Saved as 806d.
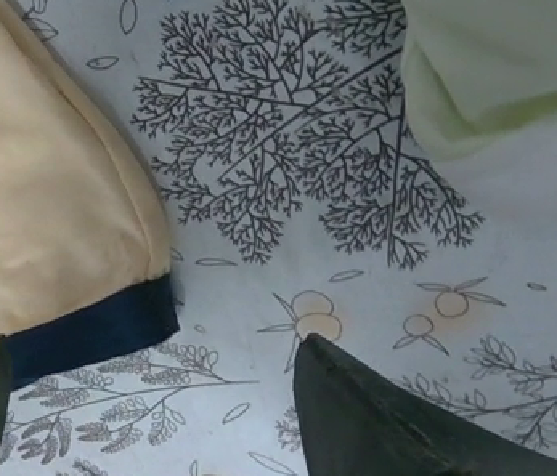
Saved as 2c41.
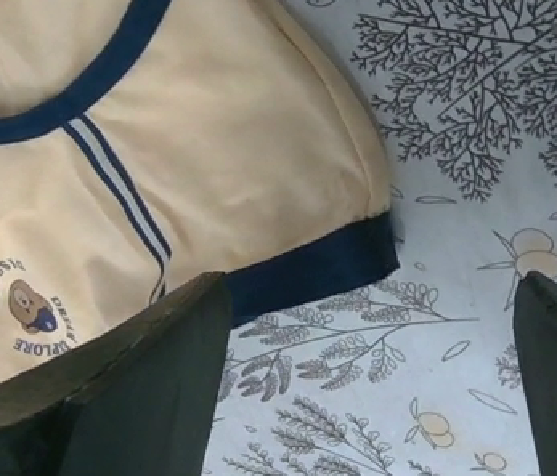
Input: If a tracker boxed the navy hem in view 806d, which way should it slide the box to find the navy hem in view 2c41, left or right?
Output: Right
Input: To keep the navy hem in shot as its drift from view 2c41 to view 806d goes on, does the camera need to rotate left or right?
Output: Left
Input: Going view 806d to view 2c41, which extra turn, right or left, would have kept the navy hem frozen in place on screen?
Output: Right
